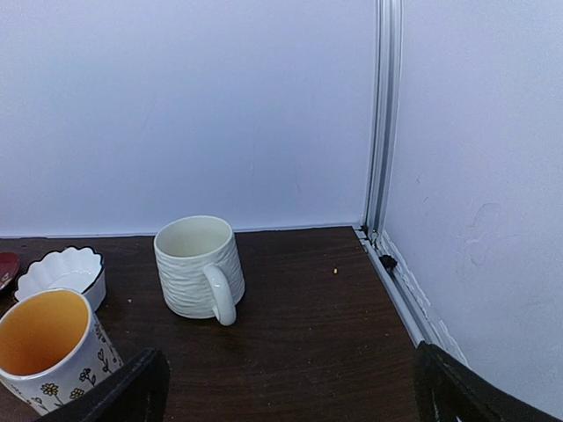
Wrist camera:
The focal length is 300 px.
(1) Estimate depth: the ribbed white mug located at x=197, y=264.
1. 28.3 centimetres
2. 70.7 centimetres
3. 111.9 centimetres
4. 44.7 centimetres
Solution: 1
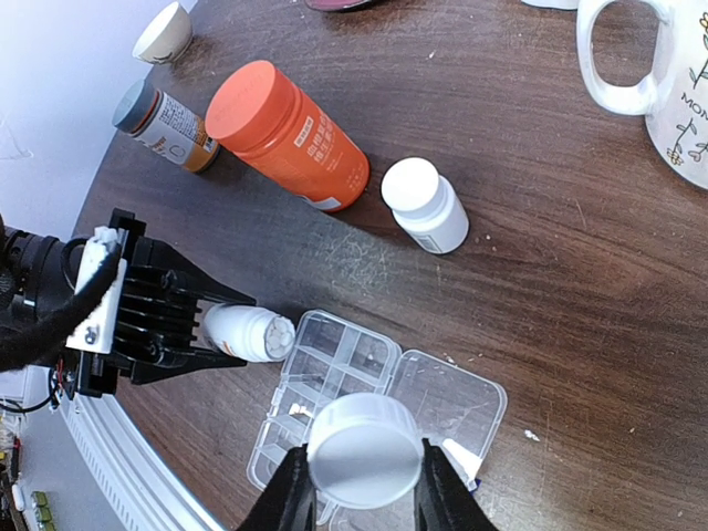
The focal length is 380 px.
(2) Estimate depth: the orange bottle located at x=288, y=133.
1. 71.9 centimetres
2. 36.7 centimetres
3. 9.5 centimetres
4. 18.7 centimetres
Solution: 4
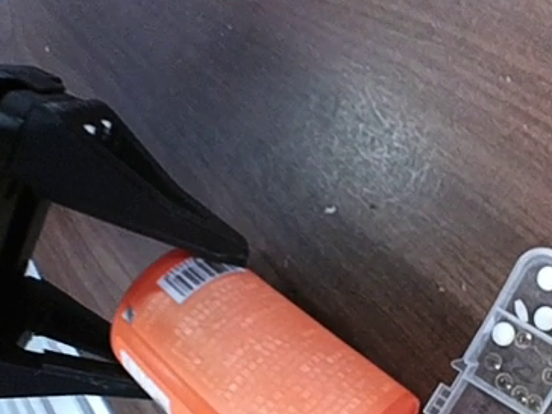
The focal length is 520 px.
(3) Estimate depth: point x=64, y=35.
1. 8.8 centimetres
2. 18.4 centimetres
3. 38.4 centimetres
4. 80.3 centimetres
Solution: 3
